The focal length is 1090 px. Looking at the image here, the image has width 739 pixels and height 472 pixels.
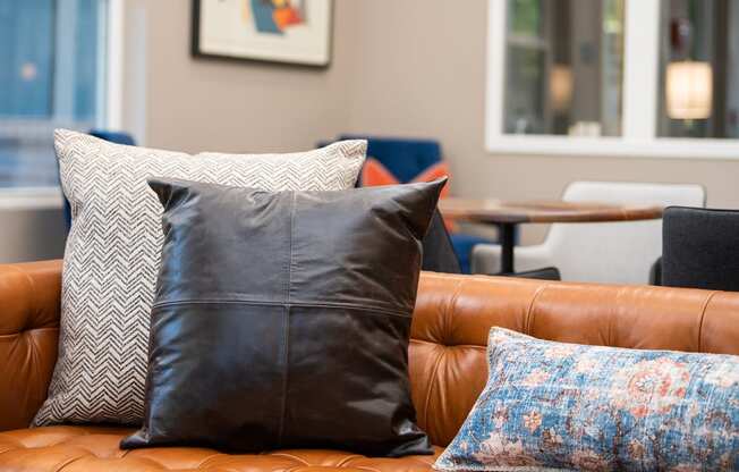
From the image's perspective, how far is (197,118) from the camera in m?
5.50

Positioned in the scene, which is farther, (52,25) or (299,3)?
(299,3)

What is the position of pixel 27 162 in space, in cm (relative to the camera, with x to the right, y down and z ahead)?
(-150, -32, 480)

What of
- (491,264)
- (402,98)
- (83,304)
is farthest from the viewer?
(402,98)

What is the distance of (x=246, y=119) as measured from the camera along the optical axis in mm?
5762

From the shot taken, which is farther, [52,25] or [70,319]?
[52,25]

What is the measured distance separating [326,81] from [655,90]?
1.84m

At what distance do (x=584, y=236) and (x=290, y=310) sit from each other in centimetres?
275

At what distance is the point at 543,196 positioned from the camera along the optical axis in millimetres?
5820

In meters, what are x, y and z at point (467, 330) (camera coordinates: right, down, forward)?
(0.18, 0.17, 2.01)

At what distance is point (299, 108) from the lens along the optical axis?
20.0 feet

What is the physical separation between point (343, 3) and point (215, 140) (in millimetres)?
1284

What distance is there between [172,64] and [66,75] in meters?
0.59

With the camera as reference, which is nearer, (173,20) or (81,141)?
(81,141)

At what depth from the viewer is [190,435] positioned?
6.12 feet

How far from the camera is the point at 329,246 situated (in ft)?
6.22

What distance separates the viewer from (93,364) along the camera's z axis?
204cm

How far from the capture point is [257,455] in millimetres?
1858

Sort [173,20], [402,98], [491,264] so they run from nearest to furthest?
[491,264] < [173,20] < [402,98]

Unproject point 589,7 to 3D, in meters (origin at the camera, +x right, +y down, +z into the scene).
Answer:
(1.16, -1.20, 5.76)

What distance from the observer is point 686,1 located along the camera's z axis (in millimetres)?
5488

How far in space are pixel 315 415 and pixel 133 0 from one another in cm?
378

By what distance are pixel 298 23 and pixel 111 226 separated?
4048 millimetres
